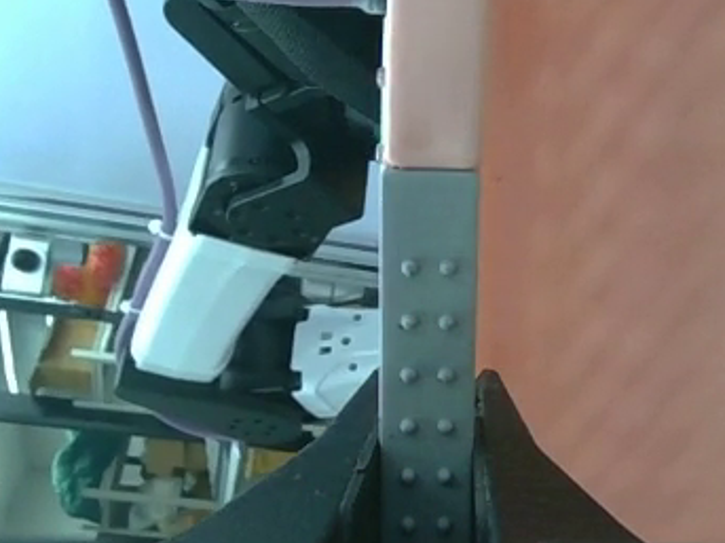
- Tell me the distance from the camera to the surface at [402, 303]. Report lengths in centimeters.
= 10.3
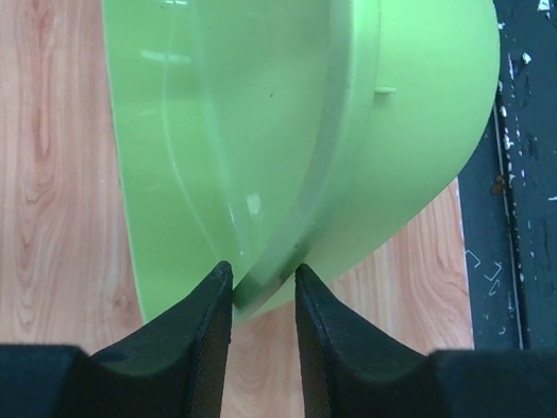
- Tell me the distance from the camera to the surface at [503, 127]. Report lengths in centimeters.
= 33.8
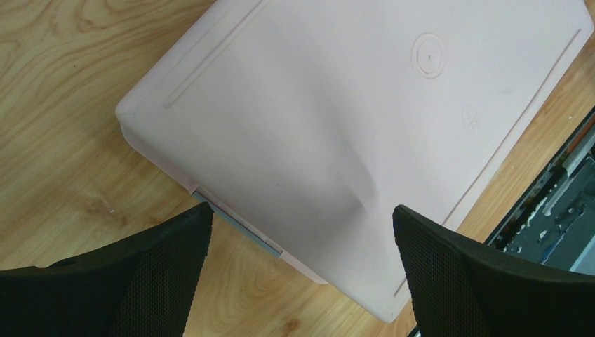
- Tell me the distance from the camera to the surface at [109, 30]. Report lengths in centimeters.
= 18.2
